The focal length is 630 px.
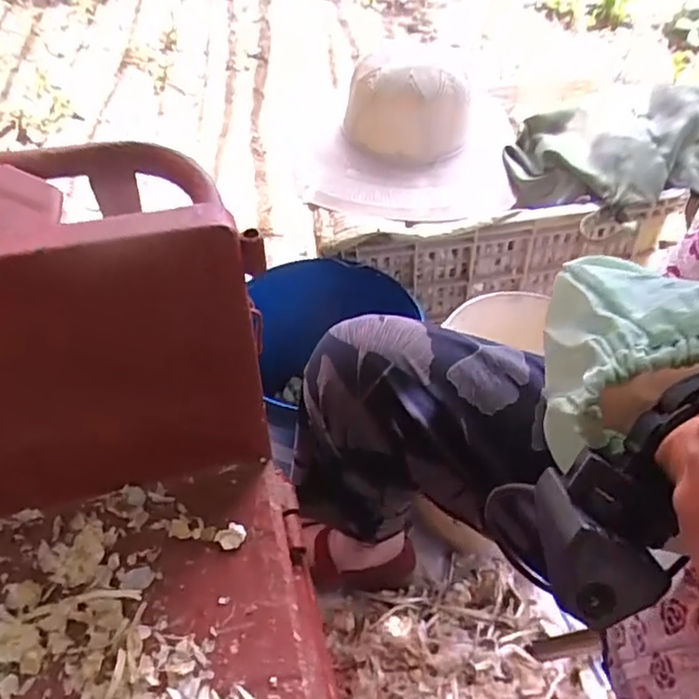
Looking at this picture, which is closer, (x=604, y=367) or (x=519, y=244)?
(x=604, y=367)

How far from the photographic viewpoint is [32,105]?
161.0 centimetres

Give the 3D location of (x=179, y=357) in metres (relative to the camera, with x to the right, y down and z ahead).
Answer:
(-0.108, 0.005, 0.400)

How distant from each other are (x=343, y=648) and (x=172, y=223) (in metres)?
0.625

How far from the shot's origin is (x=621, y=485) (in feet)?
0.702

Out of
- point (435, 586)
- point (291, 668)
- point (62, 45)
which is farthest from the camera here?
point (62, 45)

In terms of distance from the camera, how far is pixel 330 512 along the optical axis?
69.0cm

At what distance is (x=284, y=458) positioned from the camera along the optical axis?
0.806 m

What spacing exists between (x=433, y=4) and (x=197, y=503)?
1.387 metres

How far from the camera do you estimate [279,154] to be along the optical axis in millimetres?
1518

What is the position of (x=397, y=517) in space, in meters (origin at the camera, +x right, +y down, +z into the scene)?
(0.052, 0.181, 0.677)

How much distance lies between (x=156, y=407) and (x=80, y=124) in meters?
1.466

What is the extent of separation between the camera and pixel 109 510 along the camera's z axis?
0.478 metres

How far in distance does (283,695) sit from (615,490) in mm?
296

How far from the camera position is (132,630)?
0.432m

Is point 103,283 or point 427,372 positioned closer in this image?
point 103,283

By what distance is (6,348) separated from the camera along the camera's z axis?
1.149ft

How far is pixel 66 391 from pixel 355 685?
0.534 m

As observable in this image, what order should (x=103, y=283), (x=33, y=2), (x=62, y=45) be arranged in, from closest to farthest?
(x=103, y=283) → (x=62, y=45) → (x=33, y=2)

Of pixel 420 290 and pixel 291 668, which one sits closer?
pixel 291 668

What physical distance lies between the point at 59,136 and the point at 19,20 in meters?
0.702

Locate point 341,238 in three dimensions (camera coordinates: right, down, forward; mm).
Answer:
(-10, -140, 790)

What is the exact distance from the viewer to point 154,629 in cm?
43.5
